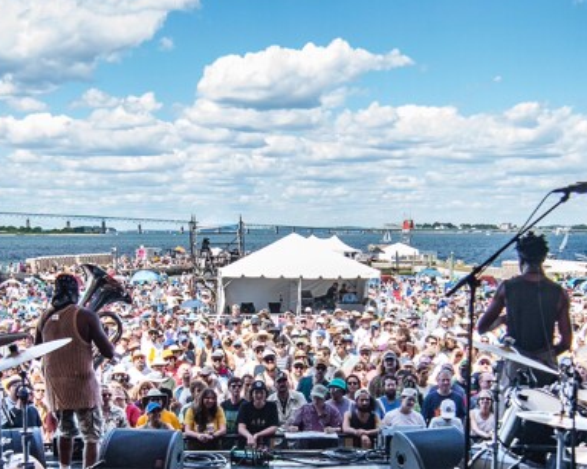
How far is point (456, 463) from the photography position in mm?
5683

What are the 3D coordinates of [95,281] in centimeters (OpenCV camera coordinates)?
(-122, 29, 500)

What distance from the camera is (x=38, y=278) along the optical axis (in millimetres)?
31149

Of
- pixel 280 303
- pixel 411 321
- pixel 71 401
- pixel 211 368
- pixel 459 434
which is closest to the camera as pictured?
pixel 71 401

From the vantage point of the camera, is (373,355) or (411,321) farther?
(411,321)

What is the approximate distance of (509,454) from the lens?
12.3ft

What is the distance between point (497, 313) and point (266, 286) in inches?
670

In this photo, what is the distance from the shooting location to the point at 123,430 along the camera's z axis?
5.88m

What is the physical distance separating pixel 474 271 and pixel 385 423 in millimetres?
4193

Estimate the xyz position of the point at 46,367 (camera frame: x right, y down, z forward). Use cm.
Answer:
(-144, 78, 475)

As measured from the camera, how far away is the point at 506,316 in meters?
5.04

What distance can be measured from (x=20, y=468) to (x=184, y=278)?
27.0m

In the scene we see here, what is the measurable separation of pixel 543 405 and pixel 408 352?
813 cm

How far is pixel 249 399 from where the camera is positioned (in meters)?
6.96

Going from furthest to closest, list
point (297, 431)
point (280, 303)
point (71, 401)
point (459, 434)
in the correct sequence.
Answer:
point (280, 303), point (297, 431), point (459, 434), point (71, 401)

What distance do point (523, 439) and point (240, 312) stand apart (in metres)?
17.4

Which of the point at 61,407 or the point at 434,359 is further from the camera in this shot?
the point at 434,359

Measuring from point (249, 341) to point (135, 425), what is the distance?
5404 millimetres

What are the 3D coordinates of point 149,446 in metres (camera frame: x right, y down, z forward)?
(-1.01, 1.47, 5.69)

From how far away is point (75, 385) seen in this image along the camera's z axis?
4825 mm

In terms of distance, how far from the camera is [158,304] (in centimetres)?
2117

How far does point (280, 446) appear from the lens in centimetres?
692

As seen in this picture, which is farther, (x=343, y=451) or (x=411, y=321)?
(x=411, y=321)
